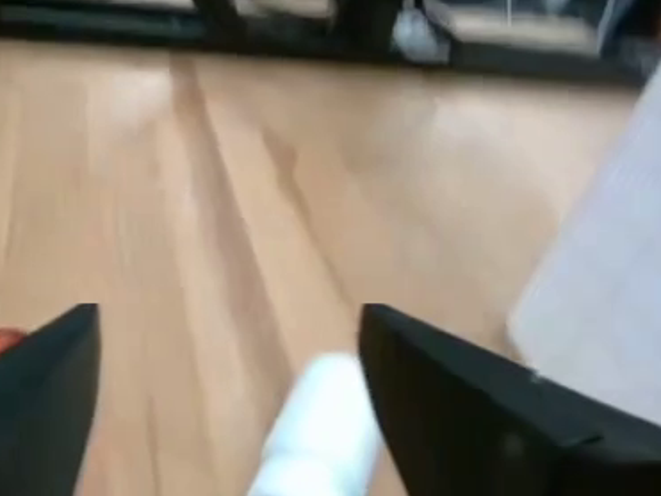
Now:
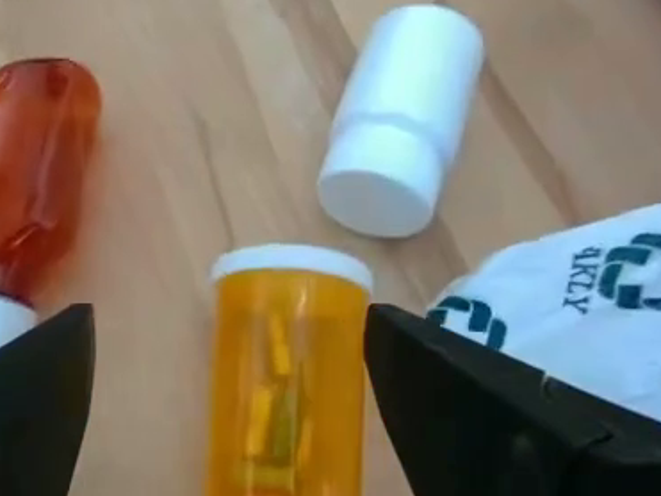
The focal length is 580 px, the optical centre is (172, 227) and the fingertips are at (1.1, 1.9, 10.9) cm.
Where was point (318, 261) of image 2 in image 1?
out of view
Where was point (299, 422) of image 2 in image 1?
out of view
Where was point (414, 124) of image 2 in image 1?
[328, 464]
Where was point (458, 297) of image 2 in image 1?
out of view
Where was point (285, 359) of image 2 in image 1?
out of view
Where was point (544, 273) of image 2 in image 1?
out of view
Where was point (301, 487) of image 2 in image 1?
out of view
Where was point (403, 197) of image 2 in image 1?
out of view
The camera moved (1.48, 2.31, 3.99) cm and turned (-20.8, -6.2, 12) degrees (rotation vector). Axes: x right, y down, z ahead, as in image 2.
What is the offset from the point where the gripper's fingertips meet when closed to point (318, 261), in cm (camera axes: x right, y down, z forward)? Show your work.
Match in image 1: out of view, so can't triangulate
Estimated depth ≈ 14.4 cm
Right of the camera = (x − centre x) × depth / focal length = (318 − 172) × 14.4 / 580 = 3.6 cm
Down from the camera = (y − centre y) × depth / focal length = (261 − 227) × 14.4 / 580 = 0.8 cm
Offset = (right, down, depth) − fingertips = (3.6, 0.8, 14.4) − (1.1, 1.9, 10.9) = (2.5, -1.1, 3.5) cm
Between the fingers? no
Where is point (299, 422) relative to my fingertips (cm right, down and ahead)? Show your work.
Match in image 1: out of view, so can't triangulate
Estimated depth ≈ 13.5 cm
Right of the camera = (x − centre x) × depth / focal length = (299 − 172) × 13.5 / 580 = 3.0 cm
Down from the camera = (y − centre y) × depth / focal length = (422 − 227) × 13.5 / 580 = 4.5 cm
Offset = (right, down, depth) − fingertips = (3.0, 4.5, 13.5) − (1.1, 1.9, 10.9) = (1.9, 2.6, 2.6) cm
Between the fingers? no
